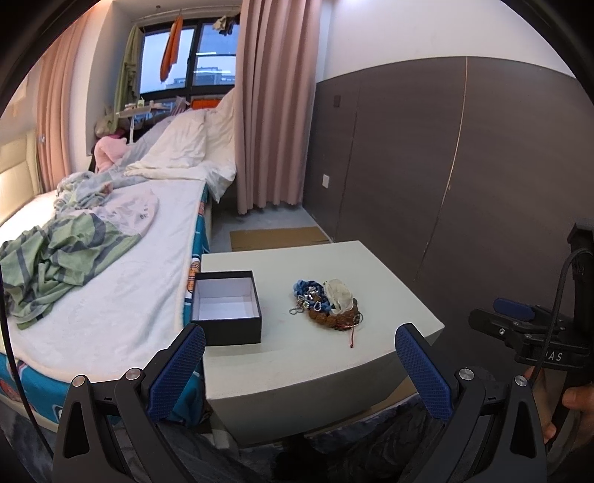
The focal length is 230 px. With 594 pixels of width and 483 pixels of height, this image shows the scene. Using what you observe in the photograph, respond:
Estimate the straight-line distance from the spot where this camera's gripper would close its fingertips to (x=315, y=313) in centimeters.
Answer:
26.4

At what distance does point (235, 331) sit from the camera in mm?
308

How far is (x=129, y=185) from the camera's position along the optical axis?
1032mm

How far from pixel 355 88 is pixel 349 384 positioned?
148.6 cm

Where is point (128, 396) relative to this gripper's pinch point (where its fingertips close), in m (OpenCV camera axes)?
(-0.058, 0.013, -0.079)

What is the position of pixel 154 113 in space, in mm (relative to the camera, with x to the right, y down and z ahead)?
(-1567, -1573, 1741)

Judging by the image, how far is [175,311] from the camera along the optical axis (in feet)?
1.174

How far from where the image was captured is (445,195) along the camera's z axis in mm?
696

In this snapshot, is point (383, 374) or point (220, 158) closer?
point (383, 374)

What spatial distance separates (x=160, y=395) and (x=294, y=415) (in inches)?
14.92

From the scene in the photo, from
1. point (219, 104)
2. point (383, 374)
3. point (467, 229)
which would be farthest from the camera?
point (219, 104)

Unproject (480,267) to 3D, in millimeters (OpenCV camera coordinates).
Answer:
(603, 31, 578)

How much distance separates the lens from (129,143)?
1.352m

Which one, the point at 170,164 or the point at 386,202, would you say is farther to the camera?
the point at 170,164

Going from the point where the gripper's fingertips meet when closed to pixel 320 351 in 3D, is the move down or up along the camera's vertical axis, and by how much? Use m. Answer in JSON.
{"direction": "down", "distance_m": 0.109}

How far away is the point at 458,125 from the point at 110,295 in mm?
1124

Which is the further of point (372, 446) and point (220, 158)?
point (220, 158)

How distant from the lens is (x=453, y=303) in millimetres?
694

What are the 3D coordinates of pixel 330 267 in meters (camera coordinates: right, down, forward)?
(0.075, 0.021, 0.537)

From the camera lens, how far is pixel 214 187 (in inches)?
47.09

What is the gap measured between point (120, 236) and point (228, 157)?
1.210 metres

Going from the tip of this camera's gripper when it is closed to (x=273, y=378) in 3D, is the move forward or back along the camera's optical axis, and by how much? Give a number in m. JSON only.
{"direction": "forward", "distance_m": 0.152}

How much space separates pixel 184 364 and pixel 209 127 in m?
1.974

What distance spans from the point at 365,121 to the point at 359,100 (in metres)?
0.162

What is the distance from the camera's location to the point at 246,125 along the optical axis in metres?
1.438

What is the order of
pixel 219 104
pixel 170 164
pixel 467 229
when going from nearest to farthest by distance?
pixel 467 229 → pixel 170 164 → pixel 219 104

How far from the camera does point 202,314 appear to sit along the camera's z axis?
0.363 meters
